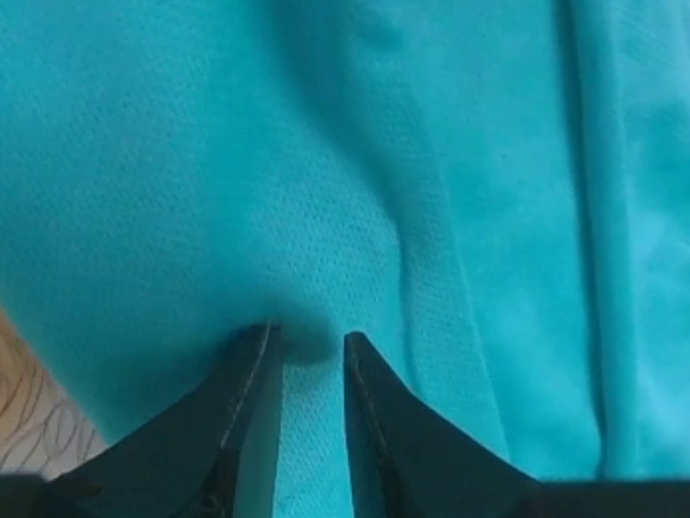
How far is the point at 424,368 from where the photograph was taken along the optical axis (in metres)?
0.17

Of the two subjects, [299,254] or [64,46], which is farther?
[299,254]

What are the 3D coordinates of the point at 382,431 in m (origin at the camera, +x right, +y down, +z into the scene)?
(0.004, 0.021, 0.093)

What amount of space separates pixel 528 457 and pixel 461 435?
14.5 centimetres

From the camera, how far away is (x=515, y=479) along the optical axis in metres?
0.08

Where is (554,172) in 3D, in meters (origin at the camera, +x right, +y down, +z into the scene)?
(0.048, -0.020, 0.181)

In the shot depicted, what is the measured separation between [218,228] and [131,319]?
0.02 meters

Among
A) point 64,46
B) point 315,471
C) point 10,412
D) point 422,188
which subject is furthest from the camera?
point 315,471

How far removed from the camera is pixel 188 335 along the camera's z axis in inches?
5.29

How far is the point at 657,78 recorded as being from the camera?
0.18 metres

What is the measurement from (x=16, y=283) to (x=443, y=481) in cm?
7.2

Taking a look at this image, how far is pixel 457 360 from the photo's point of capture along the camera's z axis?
0.575 ft

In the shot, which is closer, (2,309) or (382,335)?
(2,309)

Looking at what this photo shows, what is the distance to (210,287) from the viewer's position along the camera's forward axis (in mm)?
133

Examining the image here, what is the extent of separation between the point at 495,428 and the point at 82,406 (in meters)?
0.10

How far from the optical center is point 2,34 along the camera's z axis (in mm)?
99

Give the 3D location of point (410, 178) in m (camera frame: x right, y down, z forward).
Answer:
(0.012, -0.015, 0.146)

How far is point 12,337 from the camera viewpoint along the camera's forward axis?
12.0cm

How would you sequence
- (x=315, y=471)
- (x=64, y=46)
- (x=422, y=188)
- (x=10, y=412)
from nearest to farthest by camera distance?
(x=64, y=46) → (x=10, y=412) → (x=422, y=188) → (x=315, y=471)

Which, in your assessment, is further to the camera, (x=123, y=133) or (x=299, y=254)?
(x=299, y=254)

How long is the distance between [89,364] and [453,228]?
3.17 inches

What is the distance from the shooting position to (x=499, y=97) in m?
0.16

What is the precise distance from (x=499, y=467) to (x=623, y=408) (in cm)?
17.0
